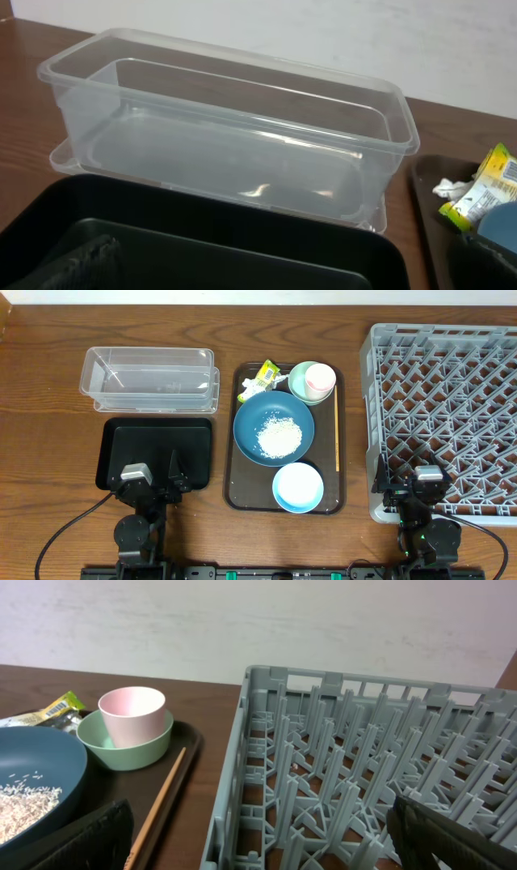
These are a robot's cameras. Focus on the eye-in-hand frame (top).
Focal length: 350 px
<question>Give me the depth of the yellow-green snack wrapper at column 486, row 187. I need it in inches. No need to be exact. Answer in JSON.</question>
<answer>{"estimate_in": 13}</answer>
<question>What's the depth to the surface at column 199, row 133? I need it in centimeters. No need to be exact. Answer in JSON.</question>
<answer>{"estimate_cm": 30}</answer>
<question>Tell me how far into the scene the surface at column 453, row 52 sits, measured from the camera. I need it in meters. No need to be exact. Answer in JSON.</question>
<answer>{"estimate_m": 0.54}</answer>
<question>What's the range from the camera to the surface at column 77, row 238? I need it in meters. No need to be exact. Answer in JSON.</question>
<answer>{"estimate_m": 0.29}</answer>
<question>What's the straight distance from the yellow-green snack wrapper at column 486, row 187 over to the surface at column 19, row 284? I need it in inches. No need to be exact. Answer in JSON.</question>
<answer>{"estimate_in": 15}</answer>
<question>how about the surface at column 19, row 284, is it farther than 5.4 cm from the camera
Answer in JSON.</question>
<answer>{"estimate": true}</answer>
